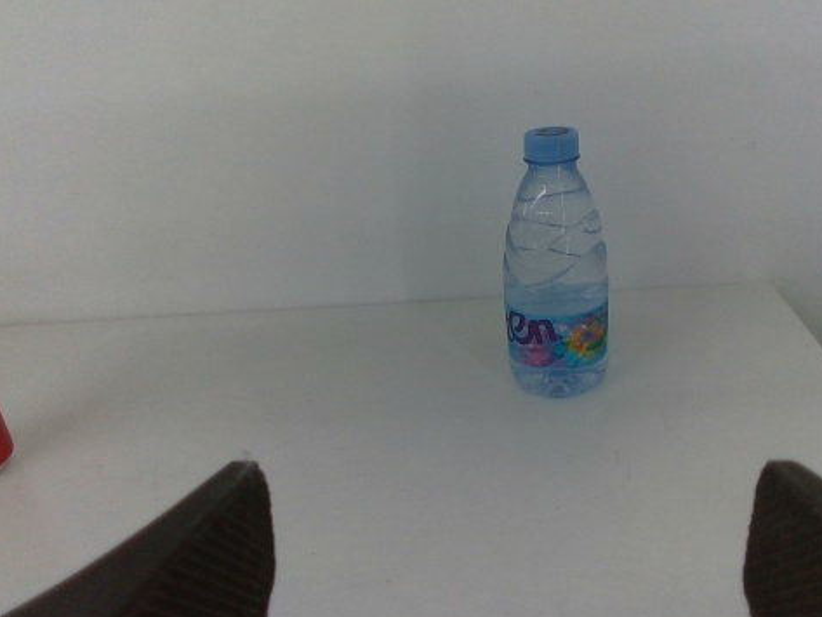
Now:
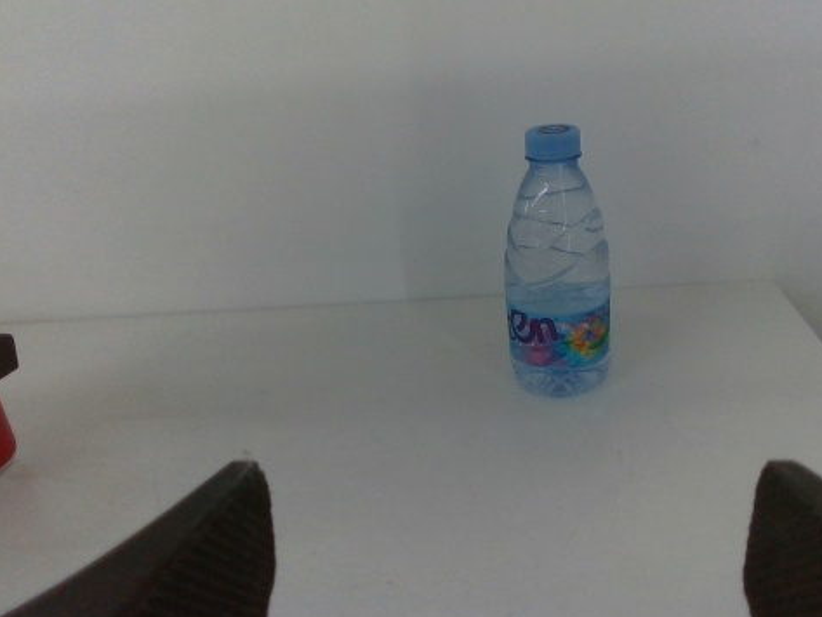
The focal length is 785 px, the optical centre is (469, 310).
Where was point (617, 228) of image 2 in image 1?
[615, 230]
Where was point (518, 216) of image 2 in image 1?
[517, 218]
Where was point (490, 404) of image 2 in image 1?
[489, 405]
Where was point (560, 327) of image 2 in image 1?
[558, 328]
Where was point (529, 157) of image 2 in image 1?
[527, 159]
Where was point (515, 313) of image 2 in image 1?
[513, 315]
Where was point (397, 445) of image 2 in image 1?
[395, 446]
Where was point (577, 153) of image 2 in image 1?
[576, 156]
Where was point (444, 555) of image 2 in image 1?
[442, 556]
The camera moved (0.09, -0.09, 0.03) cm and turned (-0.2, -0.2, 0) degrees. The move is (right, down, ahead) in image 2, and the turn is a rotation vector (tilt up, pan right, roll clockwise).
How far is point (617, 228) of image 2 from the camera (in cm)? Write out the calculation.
Match in image 1: (615, 230)
Lens distortion: small
Without the rotation = (615, 230) rotated by (0.2, 0.2, 0) degrees = (618, 227)
Shift in x = 618 − 617 = 1 px, too small to triangulate
Depth by eye ≈ 62.8 cm
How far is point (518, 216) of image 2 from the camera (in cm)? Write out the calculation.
Match in image 1: (517, 218)
Lens distortion: small
Without the rotation = (517, 218) rotated by (0.2, 0.2, 0) degrees = (520, 215)
Shift in x = 520 − 518 = 2 px, too small to triangulate
Depth by eye ≈ 46.7 cm
